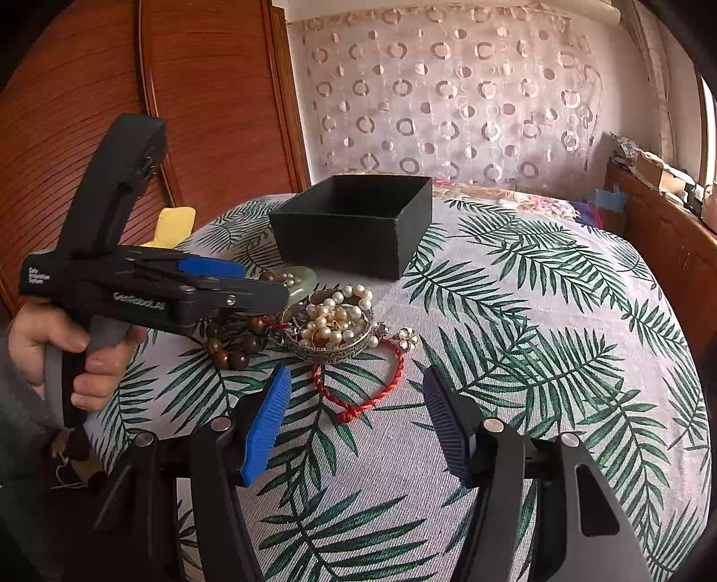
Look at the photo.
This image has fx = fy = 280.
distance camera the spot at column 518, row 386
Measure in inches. 5 inches
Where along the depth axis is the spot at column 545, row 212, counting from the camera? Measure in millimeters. 976 millimeters
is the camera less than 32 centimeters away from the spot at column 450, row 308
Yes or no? yes
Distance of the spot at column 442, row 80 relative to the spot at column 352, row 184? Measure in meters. 1.89 meters
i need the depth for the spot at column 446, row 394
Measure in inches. 4 inches
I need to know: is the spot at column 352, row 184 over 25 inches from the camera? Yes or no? no
